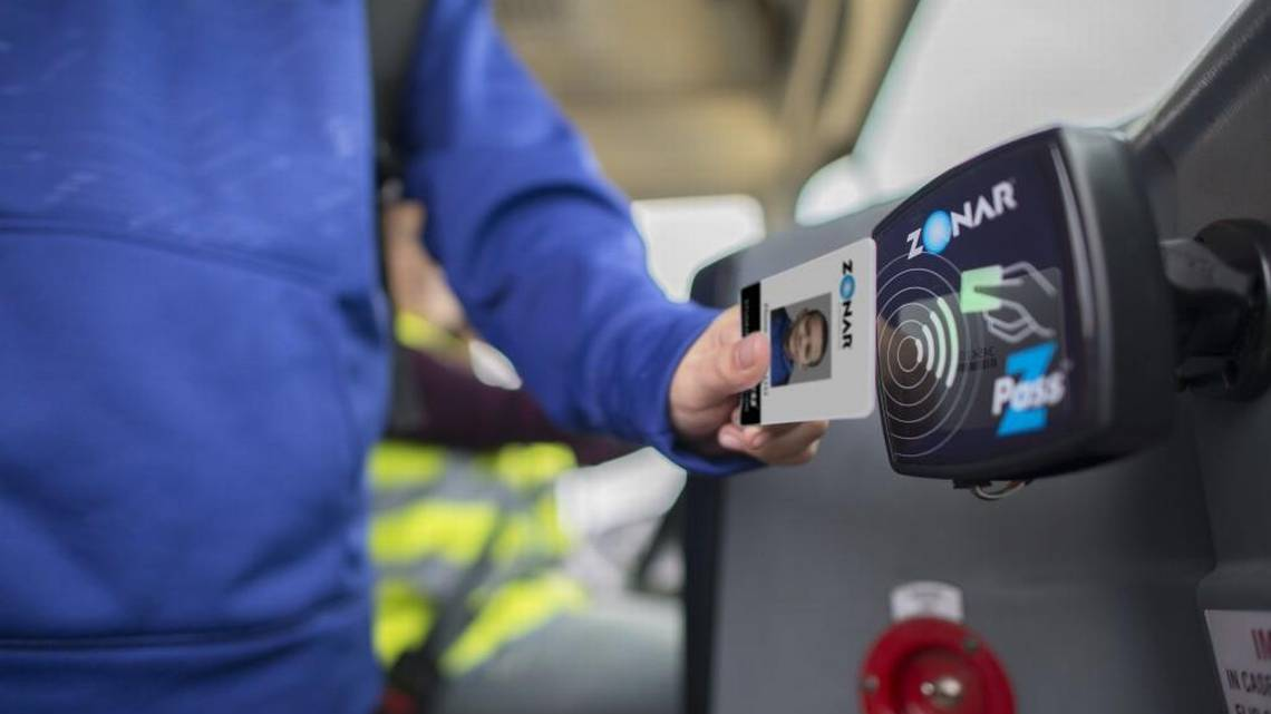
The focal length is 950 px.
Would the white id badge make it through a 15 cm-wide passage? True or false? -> true
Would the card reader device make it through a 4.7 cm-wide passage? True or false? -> false
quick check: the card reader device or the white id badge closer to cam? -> the card reader device
